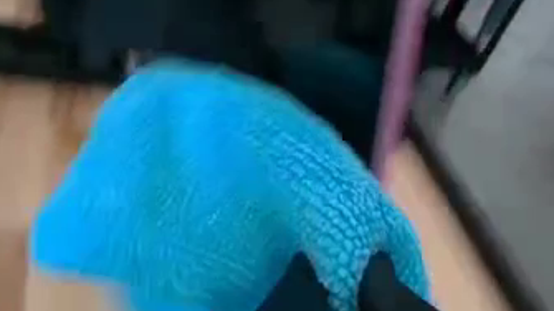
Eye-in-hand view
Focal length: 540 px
is the spot at pixel (520, 270) nearer to camera compared to the spot at pixel (303, 253)
1) Yes 2) No
=> 2
the depth at the cloth at (215, 196)?
1) 18.9 cm 2) 11.7 cm
=> 2
Which one is more distant from the lens: the spot at pixel (546, 144) or the spot at pixel (33, 63)?
1) the spot at pixel (546, 144) 2) the spot at pixel (33, 63)
=> 1
